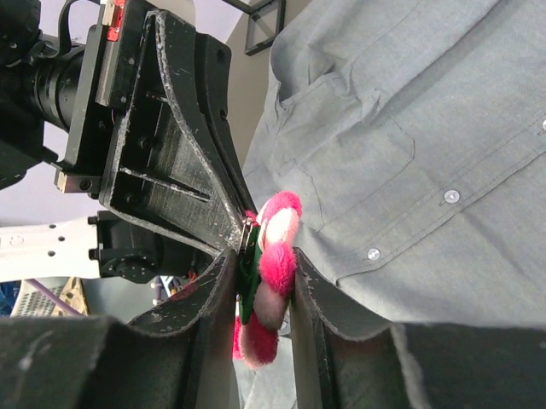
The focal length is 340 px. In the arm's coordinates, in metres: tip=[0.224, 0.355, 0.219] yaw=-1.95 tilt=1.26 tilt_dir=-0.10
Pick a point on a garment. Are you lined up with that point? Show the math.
Garment: pixel (403, 127)
Spot straight below the gripper: (413, 279)
Gap right in the picture: about 0.009 m, ignoring height (the point only appears left of the landing spot because of the viewpoint)
Gap up in the picture: about 0.149 m
Picture right, in the arm's axes = (cos(yaw), sin(yaw)) = (cos(-1.95), sin(-1.95)) = (-0.370, -0.929)
Picture up, in the arm's axes = (-sin(yaw), cos(yaw)) = (0.929, -0.370)
Move = gap right * picture right + gap up * picture up = 0.009 * (-0.370, -0.929) + 0.149 * (0.929, -0.370) = (0.135, -0.063) m
Target = tip + move = (0.224, 0.355) + (0.135, -0.063) = (0.359, 0.292) m
Distance to move = sqrt(0.135^2 + (-0.063)^2) = 0.149 m
Lined up (within 0.02 m)? 0.149 >= 0.02, so no
